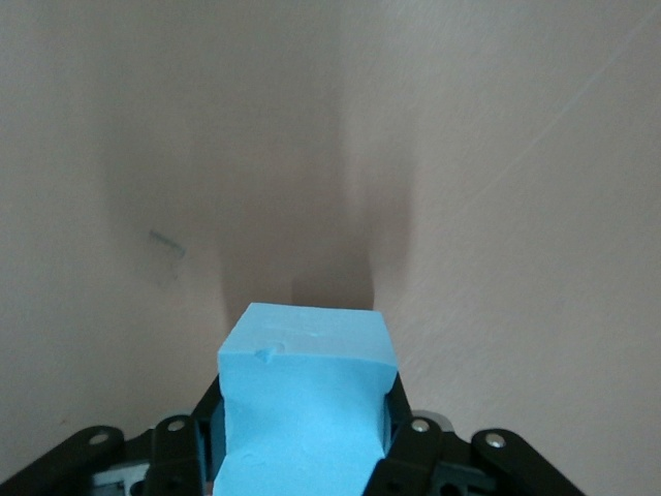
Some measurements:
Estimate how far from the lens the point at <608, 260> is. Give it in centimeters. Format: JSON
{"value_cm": 18.9}

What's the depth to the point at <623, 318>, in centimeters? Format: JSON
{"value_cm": 19.4}

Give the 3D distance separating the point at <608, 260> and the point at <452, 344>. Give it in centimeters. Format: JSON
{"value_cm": 8.4}

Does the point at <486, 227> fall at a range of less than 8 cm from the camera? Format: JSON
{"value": false}

